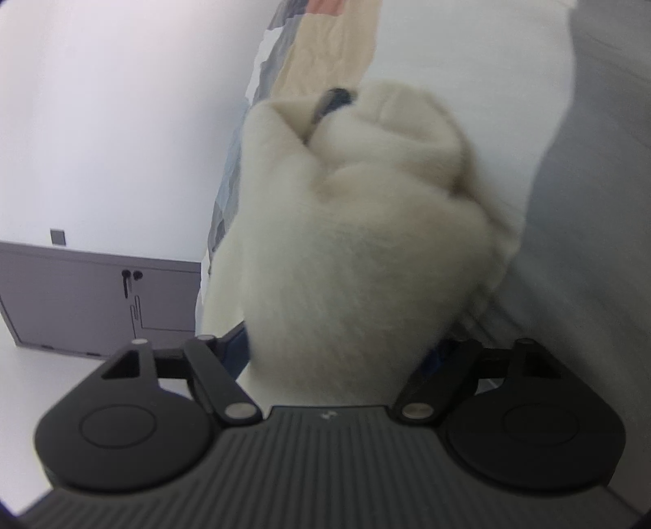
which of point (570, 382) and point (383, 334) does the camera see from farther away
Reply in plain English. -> I think point (383, 334).
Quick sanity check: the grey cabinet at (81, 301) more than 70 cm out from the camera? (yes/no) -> yes
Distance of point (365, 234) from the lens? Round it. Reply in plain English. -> 8 cm.
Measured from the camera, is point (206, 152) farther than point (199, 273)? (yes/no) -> no
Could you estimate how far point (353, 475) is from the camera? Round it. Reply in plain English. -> Roughly 4 cm from the viewpoint.
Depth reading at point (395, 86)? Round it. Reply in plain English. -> Its depth is about 12 cm.
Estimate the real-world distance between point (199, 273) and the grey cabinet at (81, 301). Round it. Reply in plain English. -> Close to 74 cm.
